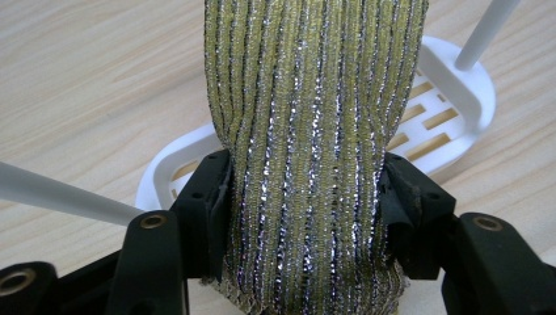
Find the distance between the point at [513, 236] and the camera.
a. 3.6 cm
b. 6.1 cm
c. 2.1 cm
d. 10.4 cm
b. 6.1 cm
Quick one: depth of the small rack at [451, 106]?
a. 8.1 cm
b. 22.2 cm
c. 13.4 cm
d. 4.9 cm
c. 13.4 cm
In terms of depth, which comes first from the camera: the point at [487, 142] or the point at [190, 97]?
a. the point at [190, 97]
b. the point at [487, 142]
b. the point at [487, 142]
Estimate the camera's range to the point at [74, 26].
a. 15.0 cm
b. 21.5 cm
b. 21.5 cm
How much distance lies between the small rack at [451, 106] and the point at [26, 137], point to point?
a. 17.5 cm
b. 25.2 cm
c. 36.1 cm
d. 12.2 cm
b. 25.2 cm
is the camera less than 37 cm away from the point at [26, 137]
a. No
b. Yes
b. Yes
